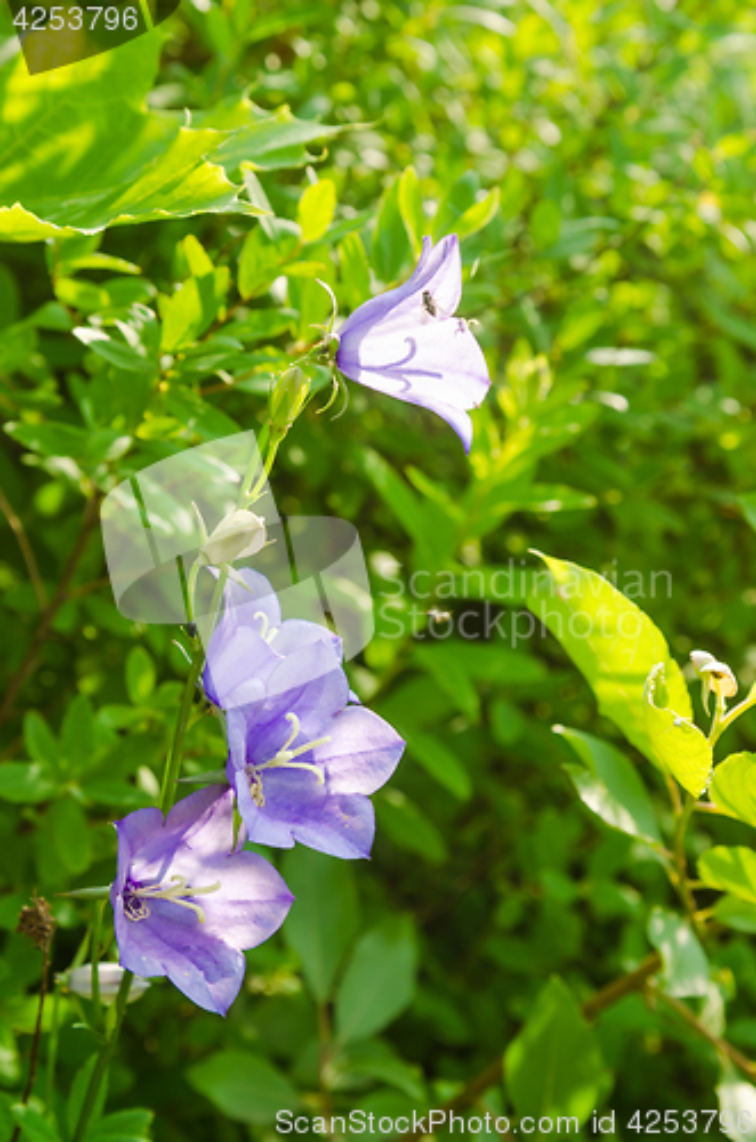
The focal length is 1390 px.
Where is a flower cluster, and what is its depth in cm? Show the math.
Location: (282, 688)
Opposite edges: (186, 990), (453, 236)
Span in pixels = √((453 − 186)² + (990 − 236)²) = 800 px
Actual span ≈ 16.3 cm
Distance = focal length × actual span / span in pixels = 1390 × 16.3 / 800 = 28.3 cm
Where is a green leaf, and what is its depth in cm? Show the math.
Location: (608, 645)
Opposite edges: (542, 556), (654, 761)
Span in pixels = √((654 − 542)² + (761 − 556)²) = 234 px
Actual span ≈ 5.6 cm
Distance = focal length × actual span / span in pixels = 1390 × 5.6 / 234 = 33.3 cm
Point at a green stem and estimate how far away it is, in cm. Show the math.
Location: (167, 786)
Opposite edges: (78, 1136), (256, 451)
Span in pixels = √((256 − 78)² + (1136 − 451)²) = 708 px
Actual span ≈ 14.3 cm
Distance = focal length × actual span / span in pixels = 1390 × 14.3 / 708 = 28.1 cm
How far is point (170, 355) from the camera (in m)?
0.363
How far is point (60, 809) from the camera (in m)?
0.390
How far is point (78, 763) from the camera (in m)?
0.393
